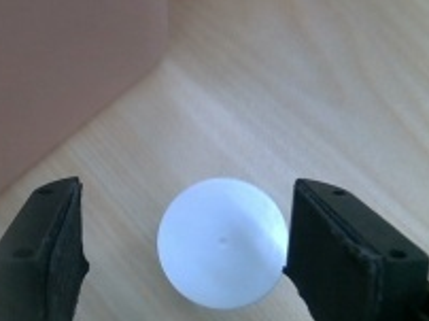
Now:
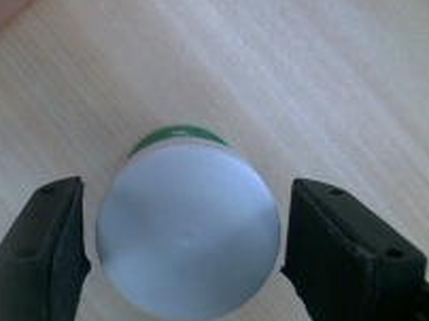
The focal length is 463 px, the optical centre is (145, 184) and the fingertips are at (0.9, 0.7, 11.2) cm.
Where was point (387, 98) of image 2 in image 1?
[363, 167]
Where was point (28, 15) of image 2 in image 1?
[95, 123]
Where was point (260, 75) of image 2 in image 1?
[265, 155]
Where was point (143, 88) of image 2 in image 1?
[178, 168]
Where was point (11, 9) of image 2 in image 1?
[82, 119]
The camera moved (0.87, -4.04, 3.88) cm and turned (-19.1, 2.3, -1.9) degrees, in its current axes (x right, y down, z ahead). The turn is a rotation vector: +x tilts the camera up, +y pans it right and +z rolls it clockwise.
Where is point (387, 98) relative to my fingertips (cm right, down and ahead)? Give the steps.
In image 1: (363, 167)
Lens distortion: small
Corrected for the turn = (363, 167) rotated by (19.1, -2.3, 1.9) degrees = (358, 14)
Parallax in y = 14 - 98 = -84 px
Pixels from centre = 14 - 184 = -170 px
Depth = (focal length · move down - pixels from centre · move ahead) / parallax = (463 · (-4.04) - (-170) · 3.88) / (-84) = (-1870.52 - (-659.6)) / (-84) = -1210.92 / (-84) = 14.4 cm
Right of the camera = (x - centre x) · depth / focal length = (387 - 145) · 14.4 / 463 = 7.5 cm
Down from the camera = (y - centre y) · depth / focal length = (98 - 184) · 14.4 / 463 = -2.7 cm
Offset = (right, down, depth) - fingertips = (7.5, -2.7, 14.4) - (0.9, 0.7, 11.2) = (6.6, -3.4, 3.2) cm
Would the fingertips close on that exact spot? no
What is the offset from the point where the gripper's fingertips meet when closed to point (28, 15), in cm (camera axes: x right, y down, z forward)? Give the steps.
In image 1: (95, 123)
Lens distortion: small
Corrected for the turn = (95, 123) rotated by (19.1, -2.3, 1.9) degrees = (74, -51)
Parallax in y = -51 - 15 = -66 px
Pixels from centre = -51 - 184 = -235 px
Depth = (focal length · move down - pixels from centre · move ahead) / parallax = (463 · (-4.04) - (-235) · 3.88) / (-66) = (-1870.52 - (-911.8)) / (-66) = -958.72 / (-66) = 14.5 cm
Right of the camera = (x - centre x) · depth / focal length = (28 - 145) · 14.5 / 463 = -3.7 cm
Down from the camera = (y - centre y) · depth / focal length = (15 - 184) · 14.5 / 463 = -5.3 cm
Offset = (right, down, depth) - fingertips = (-3.7, -5.3, 14.5) - (0.9, 0.7, 11.2) = (-4.6, -6.0, 3.3) cm
Would the fingertips close on that exact spot? no
